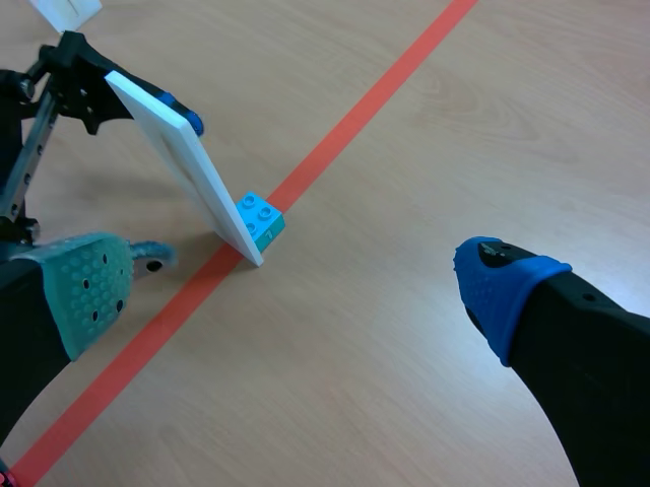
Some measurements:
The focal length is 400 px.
Q: Say whether the spot at (19, 365) is located less than 10 centimeters from the camera that shot this. (yes/no)
A: Yes
Q: how far away is the spot at (59, 83) from the camera in this shot
I need it in centimeters. Digits only.
A: 24.8
Q: which of the spot at (368, 261) and the spot at (40, 171) does the camera see from farther away
A: spot at (40, 171)
Q: Judging from the image, how far is the spot at (235, 371) from the spot at (19, 365) in centimeters? Digits only.
A: 19.8
Q: How far off is the spot at (125, 349) from whoever took this picture in centimeters? Digits only.
A: 27.7
Q: Please tell me the depth of the spot at (235, 371) as seen from the camera. I need it in centimeters. Digits only.
A: 26.3
Q: Depth estimate for the spot at (223, 202), please. I need it in centimeters. Digits only.
A: 21.4
Q: I need the actual distance from the spot at (59, 83) to the spot at (125, 349), not the on-screen one. I need it in centimeters. Digits only.
A: 18.1
